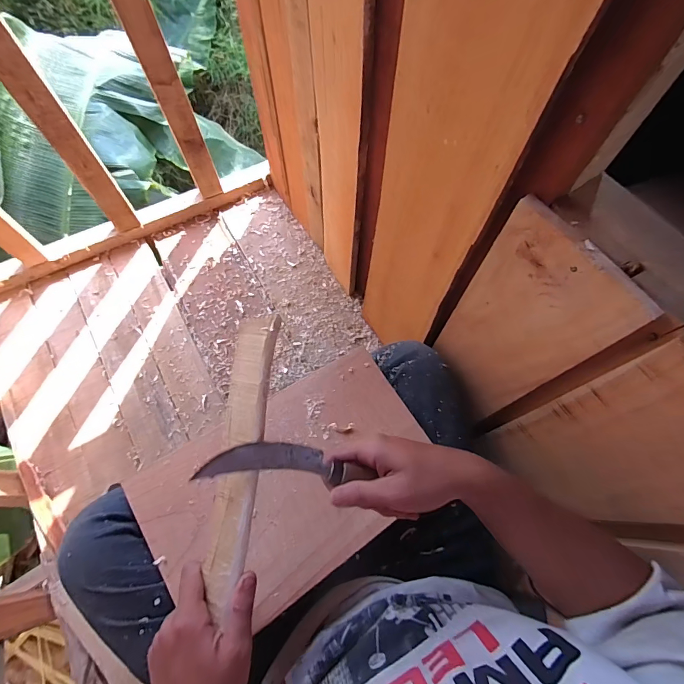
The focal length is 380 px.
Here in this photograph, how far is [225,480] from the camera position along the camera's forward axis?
334 millimetres

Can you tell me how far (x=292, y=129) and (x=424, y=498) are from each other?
637mm

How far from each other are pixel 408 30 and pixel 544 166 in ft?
0.566

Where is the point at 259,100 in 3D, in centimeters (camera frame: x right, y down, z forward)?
(-15.5, -45.5, 71.1)

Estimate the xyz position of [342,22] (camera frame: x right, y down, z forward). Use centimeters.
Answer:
(0.1, -33.7, 39.9)

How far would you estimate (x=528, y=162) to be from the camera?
29.4 centimetres

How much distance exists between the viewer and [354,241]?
26.33 inches

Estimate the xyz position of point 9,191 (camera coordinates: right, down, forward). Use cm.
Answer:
(-116.0, -52.5, 131.9)

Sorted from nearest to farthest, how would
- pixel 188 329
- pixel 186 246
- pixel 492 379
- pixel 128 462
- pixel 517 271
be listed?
pixel 517 271 < pixel 492 379 < pixel 128 462 < pixel 188 329 < pixel 186 246

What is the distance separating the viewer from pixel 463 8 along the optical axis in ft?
0.906

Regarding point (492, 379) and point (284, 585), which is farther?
point (492, 379)

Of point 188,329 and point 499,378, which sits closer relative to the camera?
point 499,378

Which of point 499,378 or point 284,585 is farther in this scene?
point 499,378

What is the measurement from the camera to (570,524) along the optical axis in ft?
1.067

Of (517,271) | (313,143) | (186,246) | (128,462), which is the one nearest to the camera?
(517,271)

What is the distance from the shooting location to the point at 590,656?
0.850ft

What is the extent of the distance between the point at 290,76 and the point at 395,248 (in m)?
0.309

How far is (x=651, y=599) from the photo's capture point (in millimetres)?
299

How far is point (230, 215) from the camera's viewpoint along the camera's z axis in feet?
3.036

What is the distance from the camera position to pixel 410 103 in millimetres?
372

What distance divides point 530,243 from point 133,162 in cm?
156.0

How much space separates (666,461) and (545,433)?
0.132 meters

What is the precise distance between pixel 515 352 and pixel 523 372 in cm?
2.5
